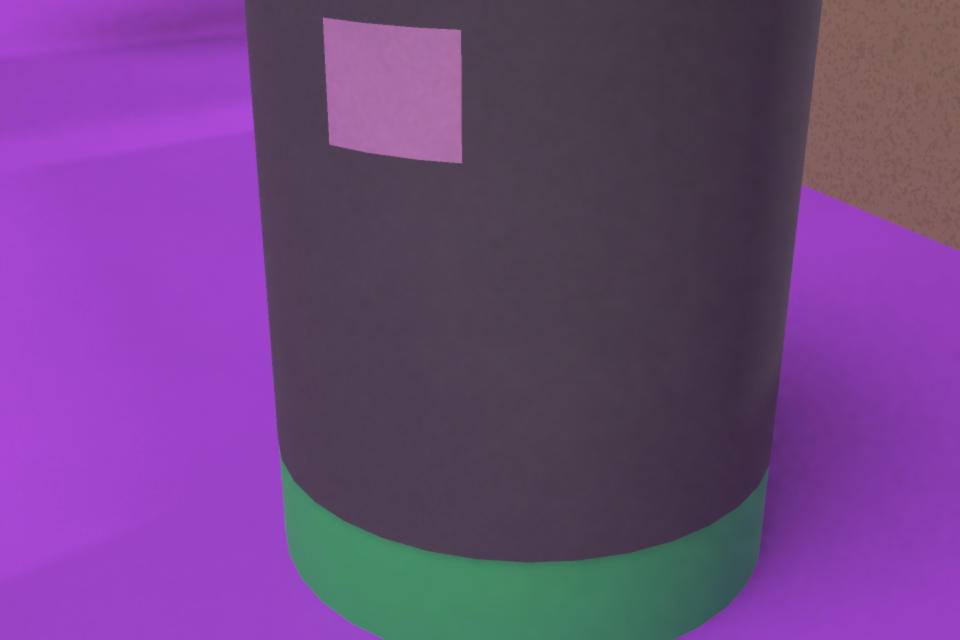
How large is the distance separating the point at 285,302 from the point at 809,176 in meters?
0.211

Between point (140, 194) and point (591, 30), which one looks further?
point (140, 194)

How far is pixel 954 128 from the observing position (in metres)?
0.267

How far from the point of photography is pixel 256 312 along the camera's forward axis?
239 millimetres

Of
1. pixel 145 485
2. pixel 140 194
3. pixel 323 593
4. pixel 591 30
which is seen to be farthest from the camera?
pixel 140 194

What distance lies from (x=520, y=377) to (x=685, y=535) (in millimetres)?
31

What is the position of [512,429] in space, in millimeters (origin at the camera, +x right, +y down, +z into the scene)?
(4, 12, 128)

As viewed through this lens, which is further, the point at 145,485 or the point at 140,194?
the point at 140,194

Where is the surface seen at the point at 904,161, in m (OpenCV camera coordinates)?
(0.101, -0.038, 0.283)

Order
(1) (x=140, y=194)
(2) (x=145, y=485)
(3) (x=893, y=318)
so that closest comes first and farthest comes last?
(2) (x=145, y=485) < (3) (x=893, y=318) < (1) (x=140, y=194)

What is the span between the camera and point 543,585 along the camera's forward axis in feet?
0.447

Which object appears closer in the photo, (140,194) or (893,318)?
(893,318)

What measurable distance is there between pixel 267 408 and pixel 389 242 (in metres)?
0.085

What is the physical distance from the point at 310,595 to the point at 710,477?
0.177 ft

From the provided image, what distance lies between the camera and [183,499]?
17.5cm

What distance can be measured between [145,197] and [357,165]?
20.1cm

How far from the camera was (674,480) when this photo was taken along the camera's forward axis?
13.5cm

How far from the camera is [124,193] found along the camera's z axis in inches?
12.26

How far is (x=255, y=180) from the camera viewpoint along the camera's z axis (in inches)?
12.69

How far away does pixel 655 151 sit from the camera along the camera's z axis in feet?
0.386

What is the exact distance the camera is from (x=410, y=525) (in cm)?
13.7

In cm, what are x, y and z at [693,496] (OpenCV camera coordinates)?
(2.5, 2.1, 13.8)
